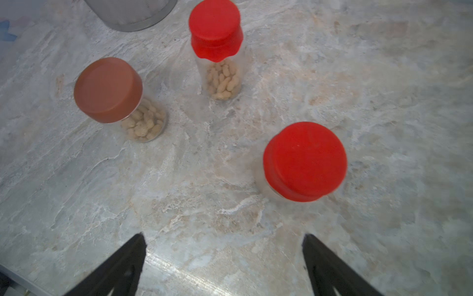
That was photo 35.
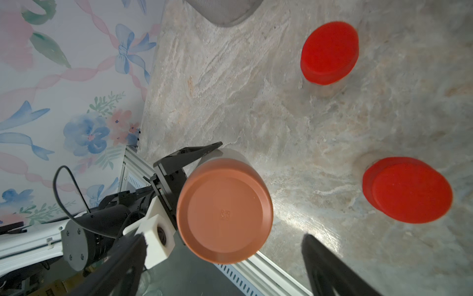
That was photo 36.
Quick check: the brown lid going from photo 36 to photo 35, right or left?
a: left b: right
a
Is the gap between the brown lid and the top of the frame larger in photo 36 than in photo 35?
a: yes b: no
a
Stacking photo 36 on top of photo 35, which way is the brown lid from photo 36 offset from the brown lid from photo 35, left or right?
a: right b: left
a
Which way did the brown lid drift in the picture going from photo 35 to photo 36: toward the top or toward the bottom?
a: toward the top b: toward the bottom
b
